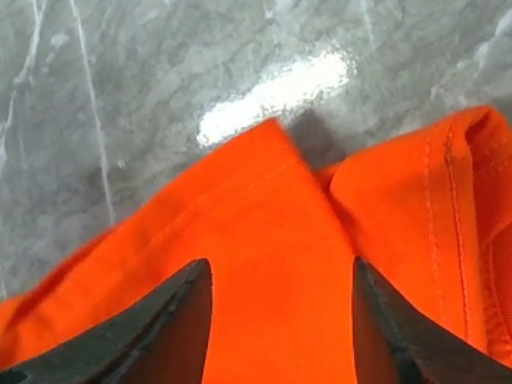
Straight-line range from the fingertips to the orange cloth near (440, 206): 59 millimetres.
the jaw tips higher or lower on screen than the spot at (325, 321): Higher.
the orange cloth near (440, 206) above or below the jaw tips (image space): Above.
